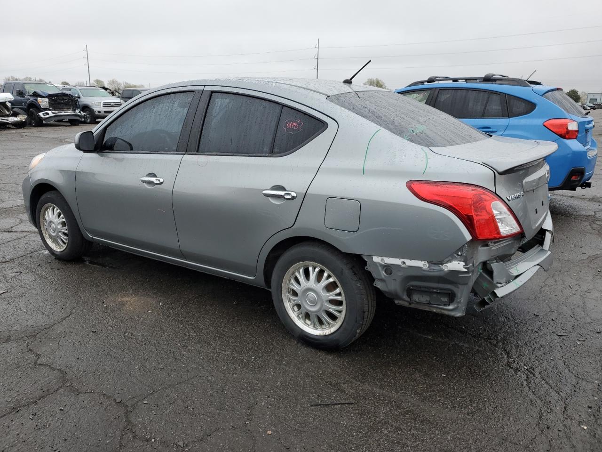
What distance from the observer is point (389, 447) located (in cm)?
229

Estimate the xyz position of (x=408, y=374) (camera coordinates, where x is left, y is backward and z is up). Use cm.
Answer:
(-64, -288, -88)

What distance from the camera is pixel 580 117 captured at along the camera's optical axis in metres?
6.20

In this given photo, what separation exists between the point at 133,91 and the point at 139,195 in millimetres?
27318

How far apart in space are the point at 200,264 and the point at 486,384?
82.9 inches

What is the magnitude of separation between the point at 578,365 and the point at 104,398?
9.18ft

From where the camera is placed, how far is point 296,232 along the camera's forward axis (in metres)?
2.96

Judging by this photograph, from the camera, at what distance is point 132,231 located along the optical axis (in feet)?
12.9

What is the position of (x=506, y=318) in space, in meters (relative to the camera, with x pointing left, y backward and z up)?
(-1.52, -3.56, -0.69)

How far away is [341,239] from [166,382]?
1315 mm

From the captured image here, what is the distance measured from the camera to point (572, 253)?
494 centimetres

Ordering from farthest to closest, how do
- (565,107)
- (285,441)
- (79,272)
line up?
(565,107), (79,272), (285,441)

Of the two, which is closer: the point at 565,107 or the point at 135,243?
the point at 135,243

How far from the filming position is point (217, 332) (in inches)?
134

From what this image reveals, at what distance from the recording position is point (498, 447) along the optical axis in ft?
7.49

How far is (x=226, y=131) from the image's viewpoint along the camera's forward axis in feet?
11.2

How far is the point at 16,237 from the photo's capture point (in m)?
5.60

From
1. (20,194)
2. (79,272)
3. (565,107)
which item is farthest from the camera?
(20,194)

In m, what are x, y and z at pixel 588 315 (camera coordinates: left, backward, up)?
(-2.13, -3.58, -0.66)

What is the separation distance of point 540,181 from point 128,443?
2810 millimetres

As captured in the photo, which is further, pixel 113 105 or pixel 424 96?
pixel 113 105

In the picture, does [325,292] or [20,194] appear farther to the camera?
[20,194]

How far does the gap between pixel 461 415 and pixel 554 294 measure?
77.0 inches
